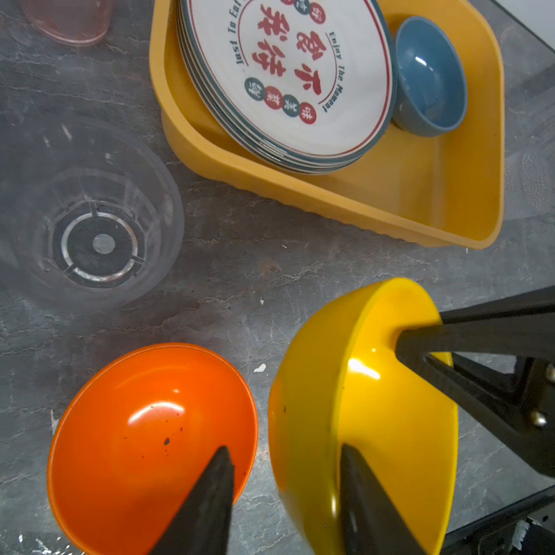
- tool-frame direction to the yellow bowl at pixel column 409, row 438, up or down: down
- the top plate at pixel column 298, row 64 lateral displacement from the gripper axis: 0.014 meters to the right
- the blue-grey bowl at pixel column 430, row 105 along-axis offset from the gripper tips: 0.351 meters
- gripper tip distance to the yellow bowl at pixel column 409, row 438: 0.097 meters
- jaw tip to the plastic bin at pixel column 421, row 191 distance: 0.358 meters
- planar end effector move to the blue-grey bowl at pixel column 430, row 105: 0.175 meters to the right / 0.099 meters up
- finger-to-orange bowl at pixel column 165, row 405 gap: 0.161 meters
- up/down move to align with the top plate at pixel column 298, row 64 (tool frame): 0.126 meters up
